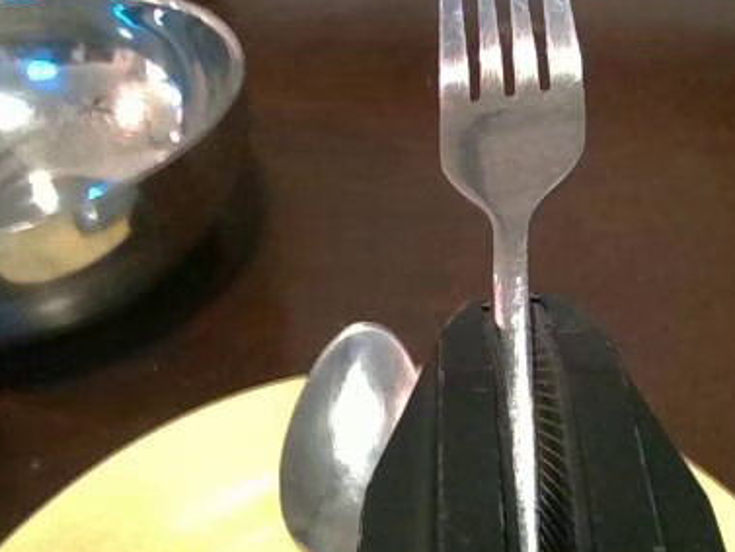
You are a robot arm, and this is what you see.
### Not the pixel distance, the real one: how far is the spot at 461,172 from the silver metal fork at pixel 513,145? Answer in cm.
0.9 centimeters.

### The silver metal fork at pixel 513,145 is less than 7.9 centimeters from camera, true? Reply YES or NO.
NO.

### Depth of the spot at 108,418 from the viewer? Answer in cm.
24.7 centimeters.

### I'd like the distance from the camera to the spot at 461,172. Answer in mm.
119 millimeters.

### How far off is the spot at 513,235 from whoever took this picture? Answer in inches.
4.4 inches.

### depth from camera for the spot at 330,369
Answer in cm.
20.8 centimeters.

